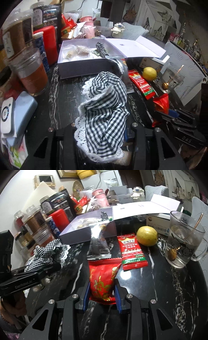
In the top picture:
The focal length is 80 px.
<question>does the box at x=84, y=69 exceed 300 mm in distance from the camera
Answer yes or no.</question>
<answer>No.</answer>
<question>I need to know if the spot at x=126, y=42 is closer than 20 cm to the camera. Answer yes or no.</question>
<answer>No.</answer>
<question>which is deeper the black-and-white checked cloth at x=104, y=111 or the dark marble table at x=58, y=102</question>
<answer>That would be the dark marble table.</answer>
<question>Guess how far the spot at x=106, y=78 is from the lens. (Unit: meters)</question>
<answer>Approximately 0.105 m.</answer>
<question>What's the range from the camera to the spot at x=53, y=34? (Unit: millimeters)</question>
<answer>That's 194 mm.</answer>
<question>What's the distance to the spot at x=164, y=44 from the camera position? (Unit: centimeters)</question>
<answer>Maybe 139.8 cm.</answer>
